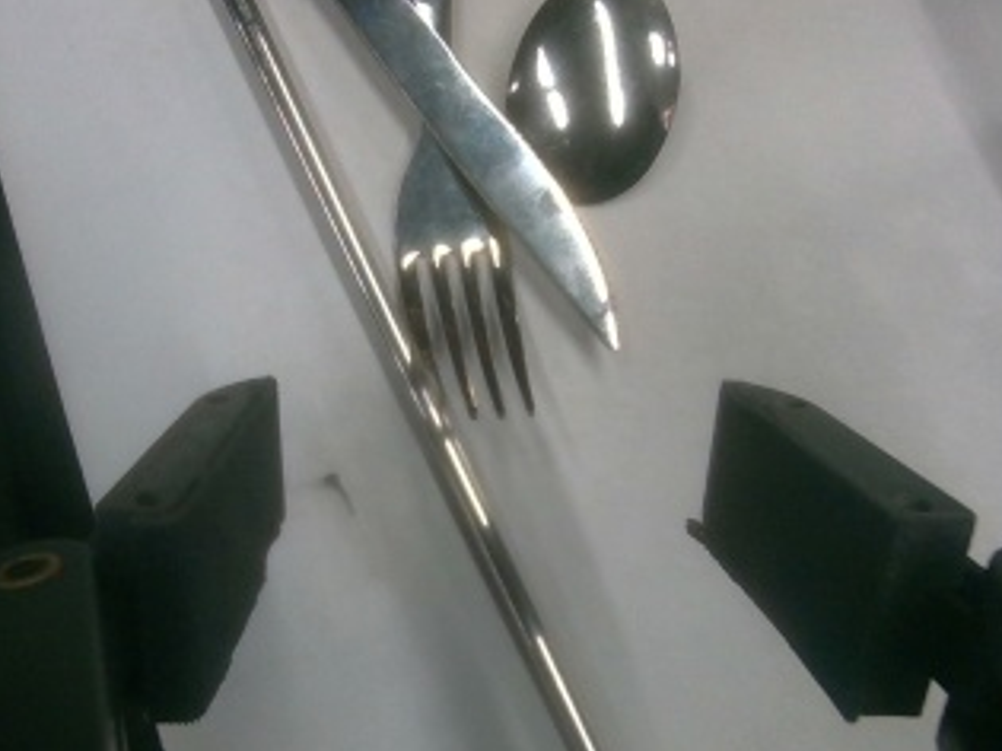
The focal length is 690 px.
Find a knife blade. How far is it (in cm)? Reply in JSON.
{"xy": [491, 154], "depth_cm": 15.0}
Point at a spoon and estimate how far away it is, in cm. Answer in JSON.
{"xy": [593, 81], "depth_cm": 14.9}
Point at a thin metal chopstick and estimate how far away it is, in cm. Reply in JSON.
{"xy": [443, 450], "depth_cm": 14.3}
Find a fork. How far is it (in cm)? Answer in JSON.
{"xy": [450, 240], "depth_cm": 14.8}
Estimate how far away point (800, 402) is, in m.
0.091
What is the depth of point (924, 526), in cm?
6.5
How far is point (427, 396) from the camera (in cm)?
14.5
